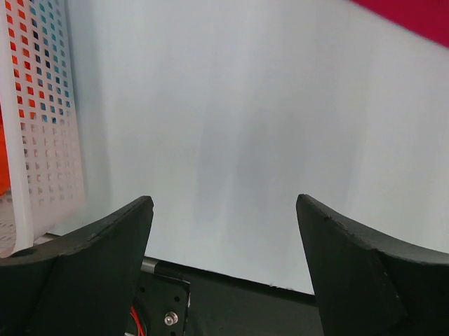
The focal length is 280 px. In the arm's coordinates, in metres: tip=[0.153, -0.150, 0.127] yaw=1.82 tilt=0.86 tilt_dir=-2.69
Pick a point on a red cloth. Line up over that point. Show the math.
Red cloth: at (423, 17)
Spot straight below the gripper: (252, 182)
Offset right in the image ≈ 0.142 m
Offset up in the image ≈ 0.139 m
Image right, in the arm's axes = (cos(yaw), sin(yaw)) = (cos(1.82), sin(1.82)) = (-0.247, 0.969)
Image up, in the arm's axes = (-sin(yaw), cos(yaw)) = (-0.969, -0.247)
Move = offset right × image right + offset up × image up = 0.142 × (-0.247, 0.969) + 0.139 × (-0.969, -0.247) = (-0.170, 0.103) m
New position = tip + move = (0.153, -0.150) + (-0.170, 0.103) = (-0.017, -0.047) m
Length of the move = √((-0.170)² + 0.103²) = 0.199 m
Already lined up (within 0.02 m)? 0.199 ≥ 0.02, so no
